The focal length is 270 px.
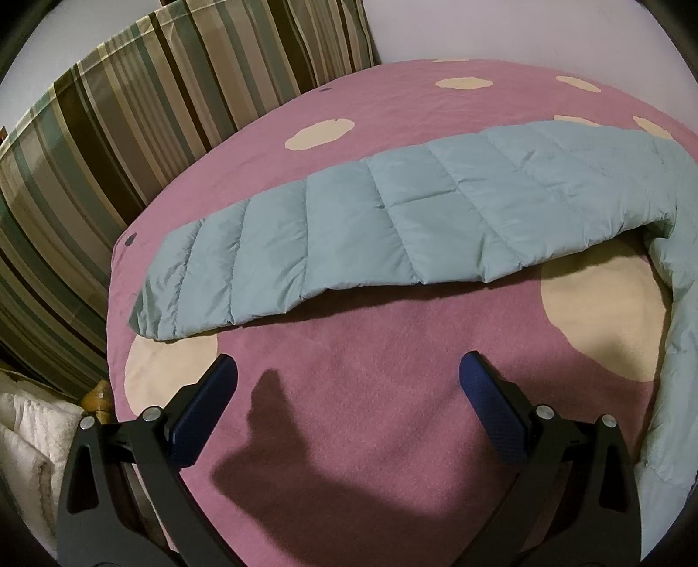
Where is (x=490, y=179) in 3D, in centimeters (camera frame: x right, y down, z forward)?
(9.3, -6.8, 15.1)

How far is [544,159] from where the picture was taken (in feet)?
0.478

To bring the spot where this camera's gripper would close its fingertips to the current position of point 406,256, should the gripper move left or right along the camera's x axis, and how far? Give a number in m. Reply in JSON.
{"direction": "right", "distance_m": 0.028}

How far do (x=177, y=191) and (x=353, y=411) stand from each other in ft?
1.634

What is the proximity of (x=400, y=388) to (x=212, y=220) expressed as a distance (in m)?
0.199

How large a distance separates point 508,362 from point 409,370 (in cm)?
4.4

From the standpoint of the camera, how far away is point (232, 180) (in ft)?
1.059

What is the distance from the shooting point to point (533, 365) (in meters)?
0.092

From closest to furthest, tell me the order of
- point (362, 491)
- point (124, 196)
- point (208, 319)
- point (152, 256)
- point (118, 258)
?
point (362, 491)
point (208, 319)
point (152, 256)
point (118, 258)
point (124, 196)

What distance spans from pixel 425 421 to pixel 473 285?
0.068 meters

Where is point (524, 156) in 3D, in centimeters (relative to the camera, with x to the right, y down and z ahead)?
(13.3, -9.6, 15.6)

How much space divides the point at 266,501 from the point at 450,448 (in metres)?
0.078

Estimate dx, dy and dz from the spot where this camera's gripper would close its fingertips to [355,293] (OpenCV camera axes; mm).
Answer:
(4, -29, 9)

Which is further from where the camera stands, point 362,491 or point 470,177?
point 470,177

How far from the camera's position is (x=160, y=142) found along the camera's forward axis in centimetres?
42.9

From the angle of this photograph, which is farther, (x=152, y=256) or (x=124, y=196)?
(x=124, y=196)

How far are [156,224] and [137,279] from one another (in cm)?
14.4

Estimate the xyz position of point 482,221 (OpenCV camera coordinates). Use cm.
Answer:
(7.1, -3.3, 13.0)

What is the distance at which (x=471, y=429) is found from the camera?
86 mm

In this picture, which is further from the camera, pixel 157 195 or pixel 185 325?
pixel 157 195

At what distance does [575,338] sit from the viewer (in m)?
0.092

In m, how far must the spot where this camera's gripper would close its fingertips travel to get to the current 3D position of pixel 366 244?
0.056

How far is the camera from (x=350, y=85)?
1.722 ft

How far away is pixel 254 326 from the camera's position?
144 millimetres

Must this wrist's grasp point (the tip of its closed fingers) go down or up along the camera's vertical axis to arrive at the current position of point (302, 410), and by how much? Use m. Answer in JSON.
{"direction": "down", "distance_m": 0.022}

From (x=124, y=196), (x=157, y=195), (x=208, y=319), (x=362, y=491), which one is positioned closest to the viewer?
(x=362, y=491)

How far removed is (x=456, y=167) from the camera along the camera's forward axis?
0.170m
